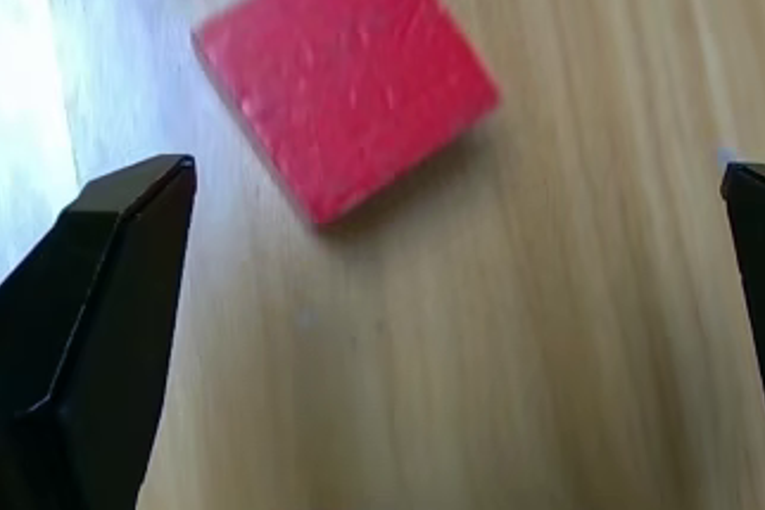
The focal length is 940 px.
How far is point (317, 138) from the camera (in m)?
0.157
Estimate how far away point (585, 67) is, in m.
0.205
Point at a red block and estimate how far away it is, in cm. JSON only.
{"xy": [343, 62], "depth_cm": 16.0}
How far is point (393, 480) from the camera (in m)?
0.192
